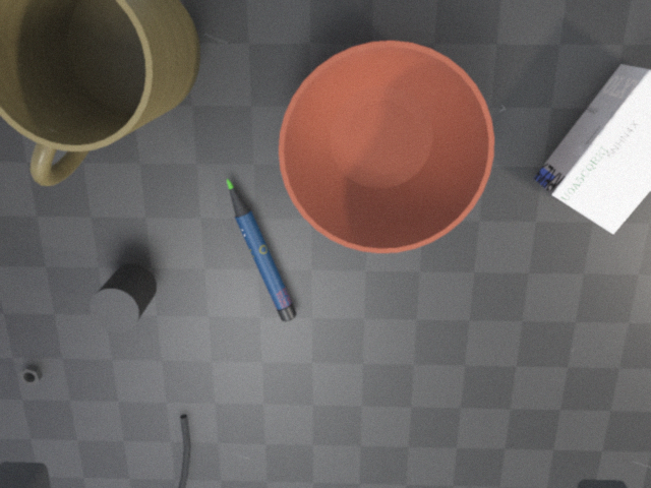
From where this photo was taken, how far away is the nut at x=28, y=378? -> 45.4 cm
Could you work out the distance between the mug at x=91, y=72 and the spot at pixel x=150, y=16? -> 10.4 cm
which one is more distant the box at x=606, y=153 or the marker at x=261, y=256 -> The marker
